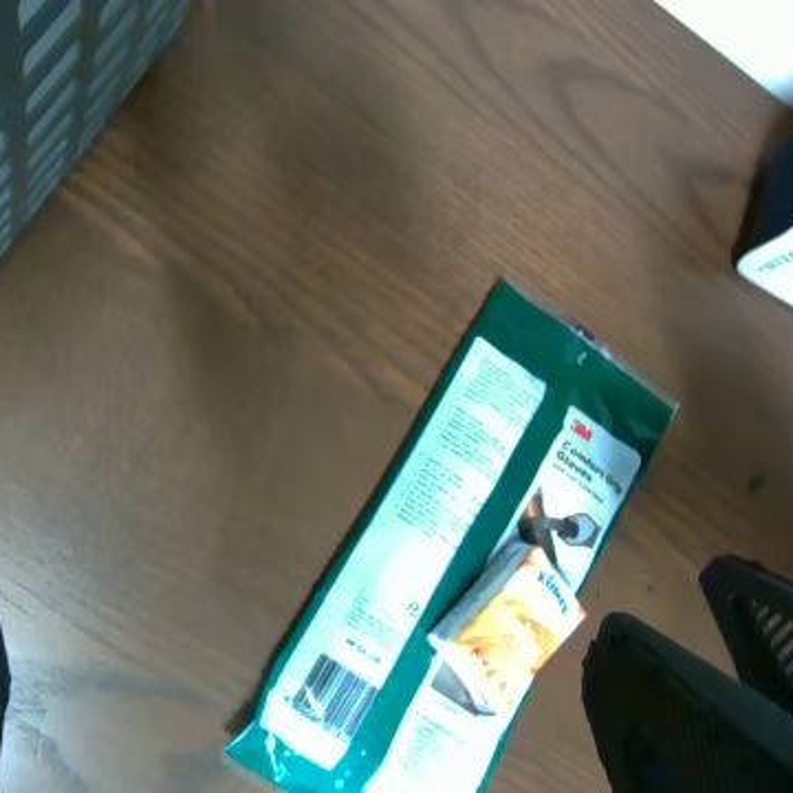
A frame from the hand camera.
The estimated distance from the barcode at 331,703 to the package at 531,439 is 7 in.
